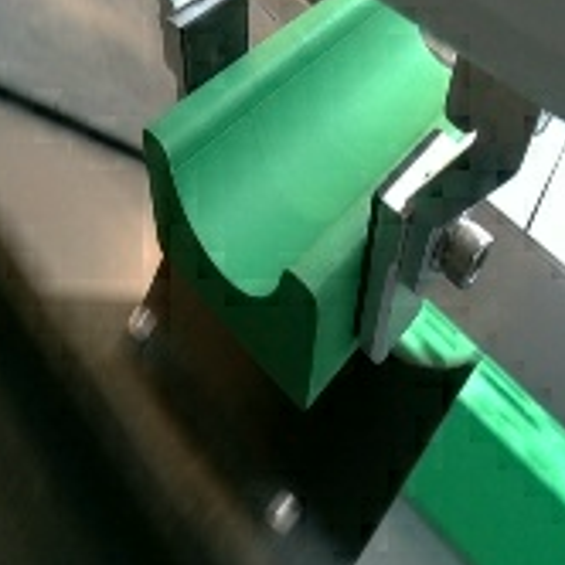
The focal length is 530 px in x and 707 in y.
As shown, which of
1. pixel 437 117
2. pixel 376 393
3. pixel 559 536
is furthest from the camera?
pixel 559 536

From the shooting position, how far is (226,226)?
133mm

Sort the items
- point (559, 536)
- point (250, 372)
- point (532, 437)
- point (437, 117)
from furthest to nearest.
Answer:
point (532, 437)
point (559, 536)
point (250, 372)
point (437, 117)

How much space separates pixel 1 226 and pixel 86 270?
0.105 m

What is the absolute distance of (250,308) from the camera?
0.127 m

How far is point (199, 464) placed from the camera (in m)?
0.165

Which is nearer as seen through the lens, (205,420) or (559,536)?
(205,420)

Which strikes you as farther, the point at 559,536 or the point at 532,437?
the point at 532,437

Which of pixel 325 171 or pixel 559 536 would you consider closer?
pixel 325 171

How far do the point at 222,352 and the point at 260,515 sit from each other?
0.186 ft

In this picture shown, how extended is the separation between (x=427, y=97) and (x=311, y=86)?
0.111 feet

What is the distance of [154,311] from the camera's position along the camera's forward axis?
8.76 inches

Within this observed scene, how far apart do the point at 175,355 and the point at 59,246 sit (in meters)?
0.069

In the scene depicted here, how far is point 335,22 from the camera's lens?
15.5cm

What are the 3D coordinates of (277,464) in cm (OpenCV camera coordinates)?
(-0.2, 5.0, 19.3)

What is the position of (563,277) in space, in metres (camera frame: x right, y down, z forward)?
(0.293, -0.003, 0.560)

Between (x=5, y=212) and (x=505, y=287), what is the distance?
50.0 centimetres

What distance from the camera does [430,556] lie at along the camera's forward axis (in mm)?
241

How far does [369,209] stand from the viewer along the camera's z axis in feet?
0.384

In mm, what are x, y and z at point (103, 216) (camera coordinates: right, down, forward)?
(-98, -27, 291)

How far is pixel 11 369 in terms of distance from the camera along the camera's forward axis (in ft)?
0.507

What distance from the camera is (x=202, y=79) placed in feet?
0.460

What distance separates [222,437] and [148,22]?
35.2cm
